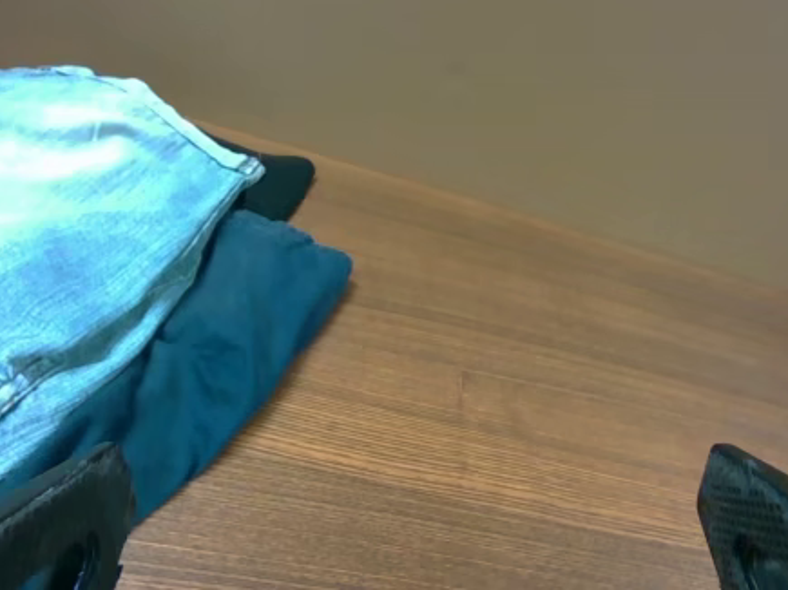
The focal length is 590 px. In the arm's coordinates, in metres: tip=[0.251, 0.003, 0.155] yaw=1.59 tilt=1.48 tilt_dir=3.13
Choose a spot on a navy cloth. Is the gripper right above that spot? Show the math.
Navy cloth: pixel (196, 382)
Spot straight below the gripper: below the picture
Offset right in the picture ≈ -0.069 m
Offset up in the picture ≈ 0.159 m
Picture right, in the arm's axes = (cos(yaw), sin(yaw)) = (cos(1.59), sin(1.59)) = (-0.019, 1.000)
Picture up, in the arm's axes = (-sin(yaw), cos(yaw)) = (-1.000, -0.019)
Move = offset right × picture right + offset up × picture up = -0.069 × (-0.019, 1.000) + 0.159 × (-1.000, -0.019) = (-0.158, -0.072) m
Goal = tip + move = (0.251, 0.003) + (-0.158, -0.072) = (0.093, -0.069) m
Length of the move = √((-0.158)² + (-0.072)²) = 0.174 m
Lined up (within 0.02 m)? 0.174 ≥ 0.02, so no
